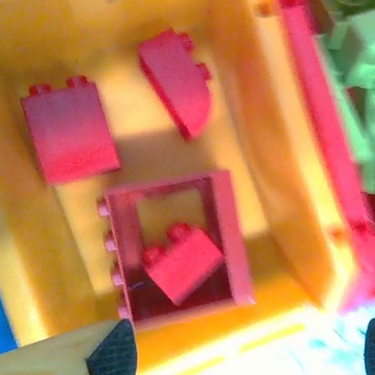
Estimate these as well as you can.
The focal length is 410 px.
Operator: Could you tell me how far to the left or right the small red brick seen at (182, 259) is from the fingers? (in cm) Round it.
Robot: left 3 cm
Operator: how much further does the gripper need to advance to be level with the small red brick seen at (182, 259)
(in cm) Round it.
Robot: 8 cm
